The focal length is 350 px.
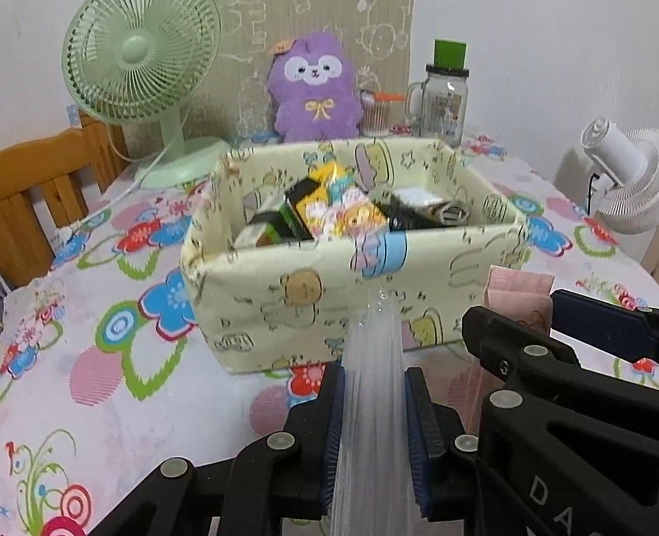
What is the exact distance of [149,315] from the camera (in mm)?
270

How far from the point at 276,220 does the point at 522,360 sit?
0.216m

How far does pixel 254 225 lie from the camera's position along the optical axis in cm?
25.6

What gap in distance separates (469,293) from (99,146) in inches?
26.08

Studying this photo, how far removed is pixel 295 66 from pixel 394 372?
0.518 meters

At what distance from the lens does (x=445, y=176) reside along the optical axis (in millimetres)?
272

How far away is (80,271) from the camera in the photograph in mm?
324

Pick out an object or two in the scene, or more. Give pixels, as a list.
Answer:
- clear plastic pack (374, 456)

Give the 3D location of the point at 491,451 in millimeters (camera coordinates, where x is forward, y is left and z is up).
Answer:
(56, -30, -36)

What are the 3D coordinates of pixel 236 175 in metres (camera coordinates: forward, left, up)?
(0.278, 0.078, 0.076)

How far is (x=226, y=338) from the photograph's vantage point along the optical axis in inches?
7.51

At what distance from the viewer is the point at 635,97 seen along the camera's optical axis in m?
0.603

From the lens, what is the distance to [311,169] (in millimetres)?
288

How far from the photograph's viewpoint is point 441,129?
20.53 inches

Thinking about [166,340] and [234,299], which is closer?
[234,299]

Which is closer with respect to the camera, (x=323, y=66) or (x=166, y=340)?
(x=166, y=340)

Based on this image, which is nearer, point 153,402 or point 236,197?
point 153,402

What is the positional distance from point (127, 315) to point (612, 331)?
333 mm
